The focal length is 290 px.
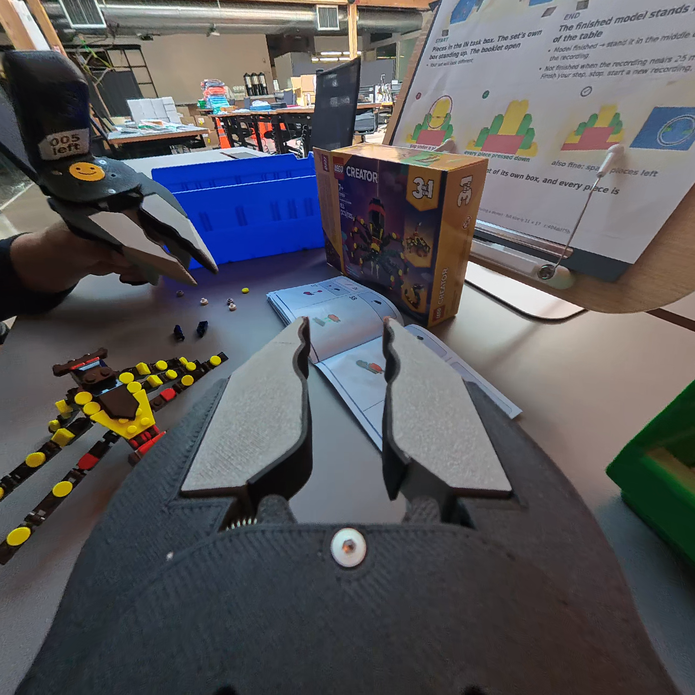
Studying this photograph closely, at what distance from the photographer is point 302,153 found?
4292 millimetres

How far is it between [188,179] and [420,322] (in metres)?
0.50

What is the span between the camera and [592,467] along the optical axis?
182mm

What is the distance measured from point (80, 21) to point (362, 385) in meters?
8.01

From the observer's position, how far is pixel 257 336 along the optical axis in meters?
0.30

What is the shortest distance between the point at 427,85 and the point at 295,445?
412mm

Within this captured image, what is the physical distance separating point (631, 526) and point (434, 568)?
18.6 centimetres

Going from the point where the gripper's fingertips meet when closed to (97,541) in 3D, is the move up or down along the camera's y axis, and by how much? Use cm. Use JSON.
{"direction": "down", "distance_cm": 5.0}

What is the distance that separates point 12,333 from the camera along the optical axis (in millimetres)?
328

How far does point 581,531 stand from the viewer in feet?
0.18

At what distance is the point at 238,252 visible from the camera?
43.1 centimetres

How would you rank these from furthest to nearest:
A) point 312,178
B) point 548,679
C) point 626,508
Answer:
point 312,178 → point 626,508 → point 548,679

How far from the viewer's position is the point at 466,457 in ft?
0.23

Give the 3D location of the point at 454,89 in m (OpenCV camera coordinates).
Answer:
(0.109, -0.264, 0.299)

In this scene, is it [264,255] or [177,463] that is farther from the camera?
[264,255]

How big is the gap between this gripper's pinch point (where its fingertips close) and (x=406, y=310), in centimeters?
16.9

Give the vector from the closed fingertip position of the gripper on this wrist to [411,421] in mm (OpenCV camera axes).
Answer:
(18, 34, -73)

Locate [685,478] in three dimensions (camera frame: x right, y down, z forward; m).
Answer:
(0.145, 0.056, 0.125)

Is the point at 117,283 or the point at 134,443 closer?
the point at 134,443

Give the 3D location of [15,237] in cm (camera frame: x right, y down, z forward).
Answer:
(-37.4, -12.4, 32.8)

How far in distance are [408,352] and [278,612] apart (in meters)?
0.08

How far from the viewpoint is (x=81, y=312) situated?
0.35 m

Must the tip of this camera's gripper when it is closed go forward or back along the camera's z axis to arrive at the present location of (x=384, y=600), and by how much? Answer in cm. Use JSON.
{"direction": "back", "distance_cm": 10.9}

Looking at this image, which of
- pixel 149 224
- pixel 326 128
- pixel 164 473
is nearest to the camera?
pixel 164 473

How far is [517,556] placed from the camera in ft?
0.16

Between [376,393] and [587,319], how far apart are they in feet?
0.77

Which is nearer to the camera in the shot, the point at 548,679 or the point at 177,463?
the point at 548,679
